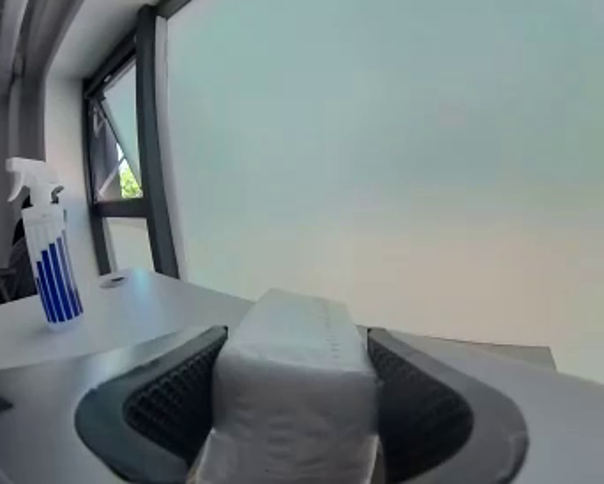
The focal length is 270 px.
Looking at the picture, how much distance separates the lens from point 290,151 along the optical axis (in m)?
0.711

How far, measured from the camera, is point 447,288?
23.36 inches

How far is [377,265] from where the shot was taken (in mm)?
673

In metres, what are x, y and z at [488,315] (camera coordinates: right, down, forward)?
(0.438, 0.184, 0.557)

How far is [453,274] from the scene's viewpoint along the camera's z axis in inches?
22.76

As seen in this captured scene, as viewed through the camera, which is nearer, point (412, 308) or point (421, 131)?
point (421, 131)

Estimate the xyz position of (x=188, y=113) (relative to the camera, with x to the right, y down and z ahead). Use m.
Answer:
(-0.435, -0.478, 0.883)

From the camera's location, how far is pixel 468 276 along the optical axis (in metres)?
0.560

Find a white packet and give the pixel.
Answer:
[283,440]

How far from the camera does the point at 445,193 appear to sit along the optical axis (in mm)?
540

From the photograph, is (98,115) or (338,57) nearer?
(338,57)

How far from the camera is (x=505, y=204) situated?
1.572 ft

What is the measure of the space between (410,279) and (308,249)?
0.292 metres

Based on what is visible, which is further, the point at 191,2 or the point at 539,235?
the point at 191,2

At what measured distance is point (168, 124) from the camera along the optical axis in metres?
0.947

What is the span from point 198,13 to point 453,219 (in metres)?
1.111

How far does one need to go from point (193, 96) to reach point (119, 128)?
98.4cm

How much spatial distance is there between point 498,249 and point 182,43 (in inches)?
49.09
